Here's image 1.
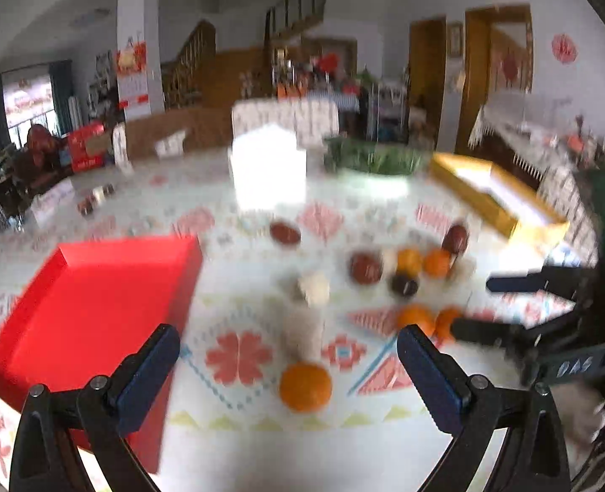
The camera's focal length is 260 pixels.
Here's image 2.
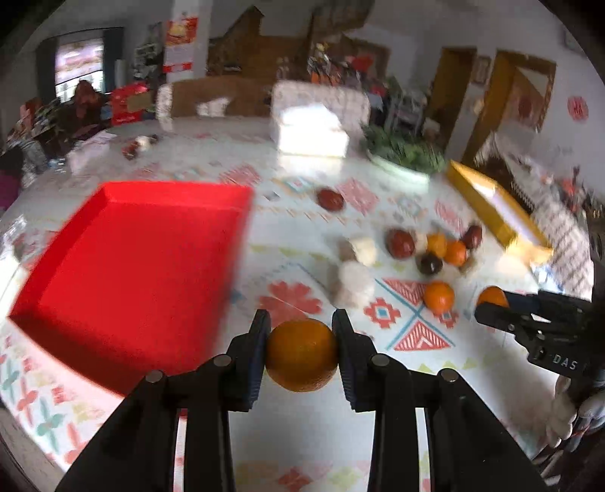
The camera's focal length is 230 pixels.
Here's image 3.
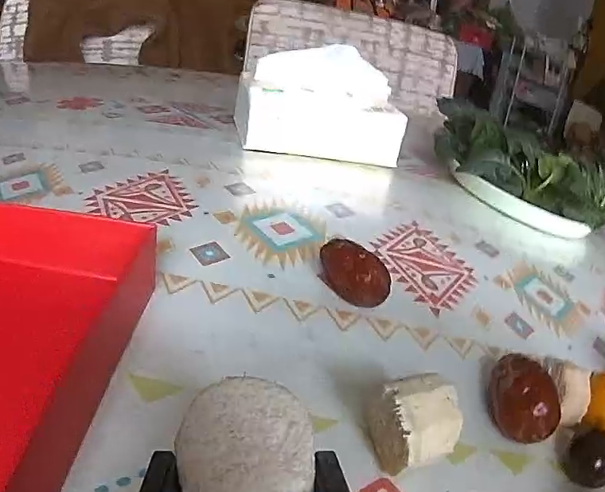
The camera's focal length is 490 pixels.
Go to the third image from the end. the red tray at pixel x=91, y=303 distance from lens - 21.4 cm
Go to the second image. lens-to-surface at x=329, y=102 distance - 79.7 cm
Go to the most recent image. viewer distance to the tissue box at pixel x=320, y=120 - 39.9 cm
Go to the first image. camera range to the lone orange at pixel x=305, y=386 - 14.5 cm
